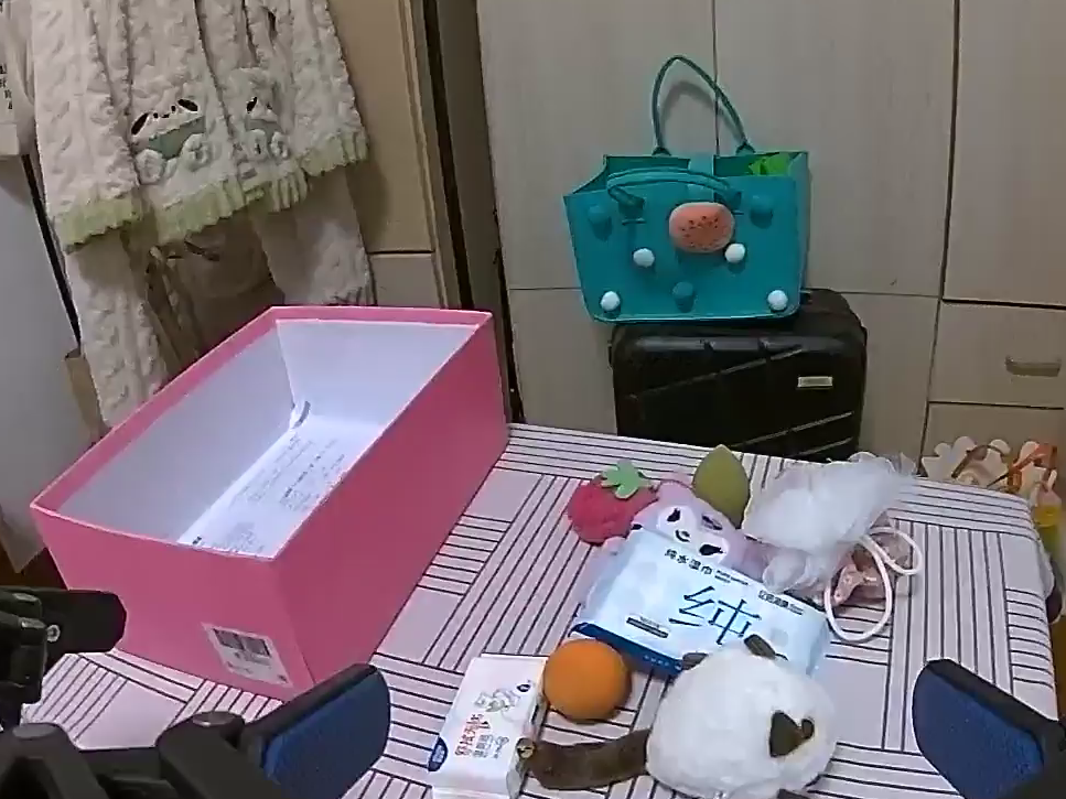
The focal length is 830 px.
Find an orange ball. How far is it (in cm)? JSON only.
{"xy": [583, 675], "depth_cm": 39.4}
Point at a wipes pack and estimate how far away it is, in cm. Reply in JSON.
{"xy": [663, 605], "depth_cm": 42.1}
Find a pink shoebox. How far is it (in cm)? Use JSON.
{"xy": [265, 515], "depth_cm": 55.6}
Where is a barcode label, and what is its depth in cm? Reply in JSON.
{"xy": [247, 655], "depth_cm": 39.4}
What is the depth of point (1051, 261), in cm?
114.7
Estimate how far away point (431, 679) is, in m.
0.43
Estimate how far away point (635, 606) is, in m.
0.41
